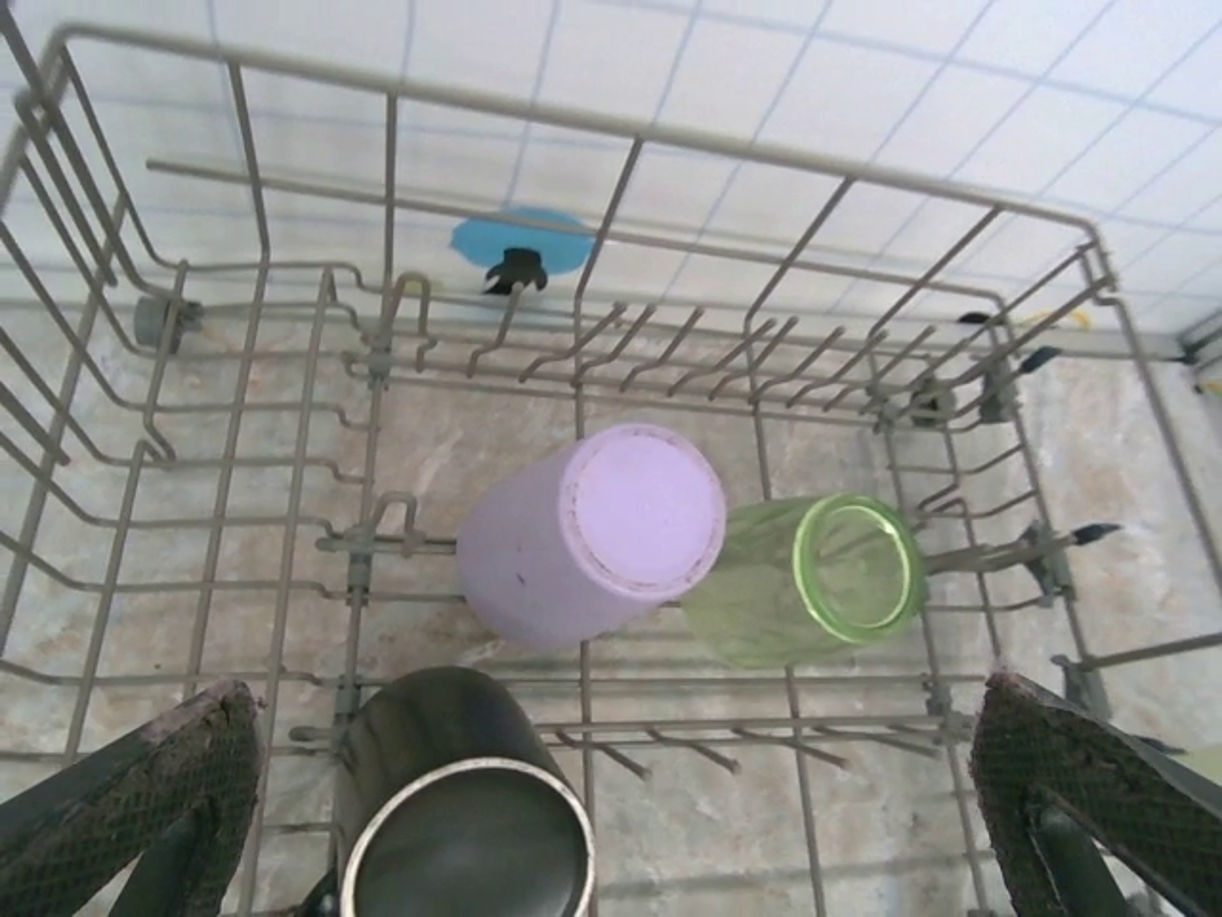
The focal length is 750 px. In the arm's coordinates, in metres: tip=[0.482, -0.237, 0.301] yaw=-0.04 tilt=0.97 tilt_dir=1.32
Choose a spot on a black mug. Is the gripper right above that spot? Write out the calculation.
Black mug: pixel (459, 812)
Spot straight below the gripper: (471, 783)
Gap right in the picture: about -0.003 m
Gap up in the picture: about -0.009 m
Picture right, in the arm's axes = (cos(yaw), sin(yaw)) = (cos(-0.04), sin(-0.04)) = (0.999, -0.040)
Picture up, in the arm's axes = (-sin(yaw), cos(yaw)) = (0.040, 0.999)
Move = gap right * picture right + gap up * picture up = -0.003 * (0.999, -0.040) + (-0.009) * (0.040, 0.999) = (-0.003, -0.009) m
Target = tip + move = (0.482, -0.237) + (-0.003, -0.009) = (0.479, -0.246) m
Distance to move = sqrt((-0.003)^2 + (-0.009)^2) = 0.009 m
Lined up (within 0.02 m)? 0.009 < 0.02, so yes
